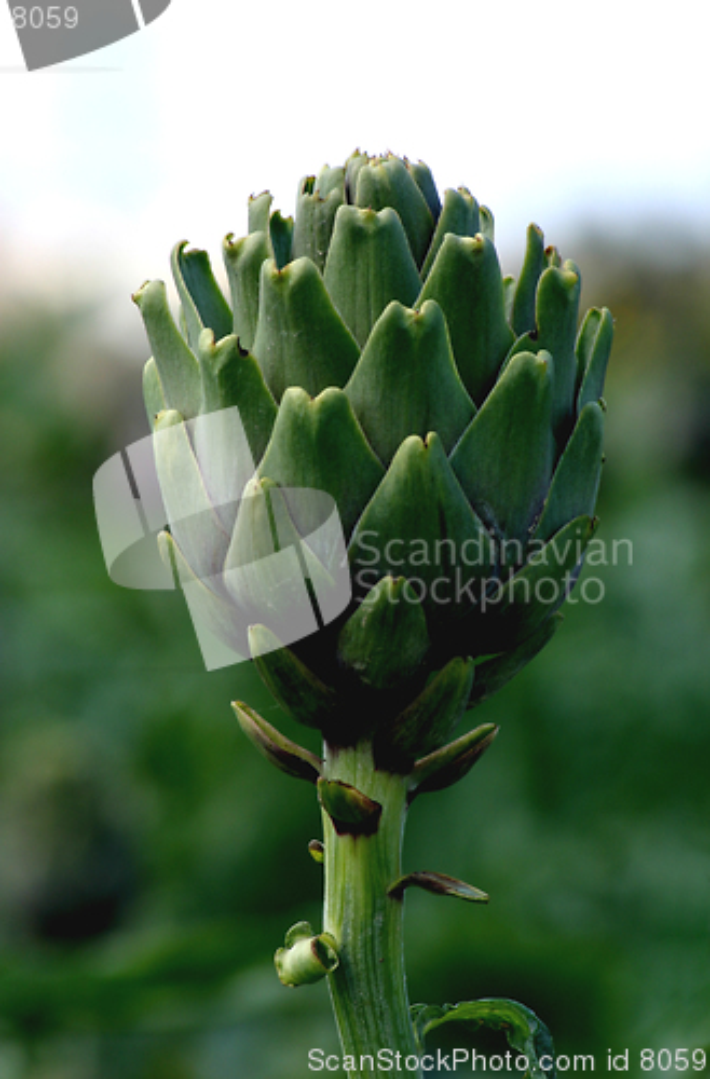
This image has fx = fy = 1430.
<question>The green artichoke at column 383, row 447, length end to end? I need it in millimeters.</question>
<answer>approx. 115 mm</answer>
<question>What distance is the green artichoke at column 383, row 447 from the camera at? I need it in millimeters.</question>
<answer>approx. 265 mm</answer>
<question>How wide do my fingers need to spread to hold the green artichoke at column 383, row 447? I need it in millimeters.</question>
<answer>approx. 82 mm</answer>
